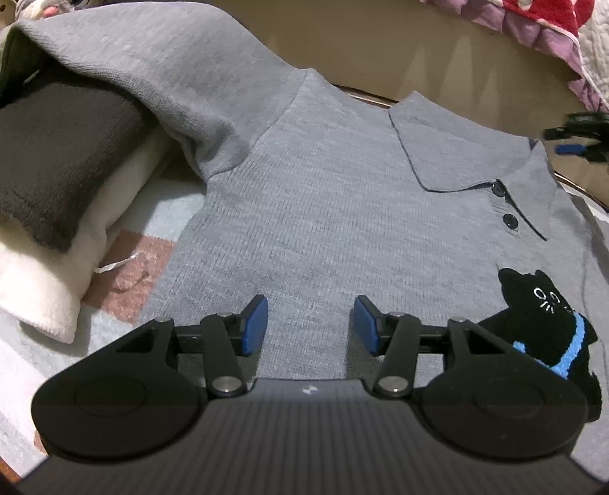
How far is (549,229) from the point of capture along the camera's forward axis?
0.238 m

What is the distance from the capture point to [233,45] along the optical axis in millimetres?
227

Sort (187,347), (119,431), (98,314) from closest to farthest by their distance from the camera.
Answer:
1. (119,431)
2. (187,347)
3. (98,314)

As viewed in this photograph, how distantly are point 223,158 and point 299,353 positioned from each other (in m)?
0.158

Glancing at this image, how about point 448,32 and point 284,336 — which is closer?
point 284,336

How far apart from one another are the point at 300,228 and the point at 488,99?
0.426 m

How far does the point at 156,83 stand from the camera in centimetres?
15.3

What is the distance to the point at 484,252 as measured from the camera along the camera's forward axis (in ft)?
0.696

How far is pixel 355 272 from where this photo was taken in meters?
0.188

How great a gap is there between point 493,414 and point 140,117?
21.6 cm

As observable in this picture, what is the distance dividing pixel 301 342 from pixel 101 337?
0.422ft

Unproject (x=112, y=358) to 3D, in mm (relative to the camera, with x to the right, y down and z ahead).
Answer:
(-54, 33, 61)

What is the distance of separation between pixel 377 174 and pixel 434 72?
274 mm

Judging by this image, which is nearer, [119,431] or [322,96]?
[119,431]

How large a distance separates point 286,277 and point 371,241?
0.071m

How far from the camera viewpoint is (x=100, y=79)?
0.431 feet

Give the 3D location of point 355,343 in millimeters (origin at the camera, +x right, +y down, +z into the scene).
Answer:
(29, 60, 157)

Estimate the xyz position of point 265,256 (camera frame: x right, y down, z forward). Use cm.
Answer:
(-2.6, 1.1, 18.4)

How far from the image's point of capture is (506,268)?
20.3 cm

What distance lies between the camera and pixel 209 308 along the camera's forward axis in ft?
0.491

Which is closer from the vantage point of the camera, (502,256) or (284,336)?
(284,336)

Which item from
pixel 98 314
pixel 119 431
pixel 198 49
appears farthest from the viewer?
pixel 198 49

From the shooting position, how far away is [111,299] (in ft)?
0.510
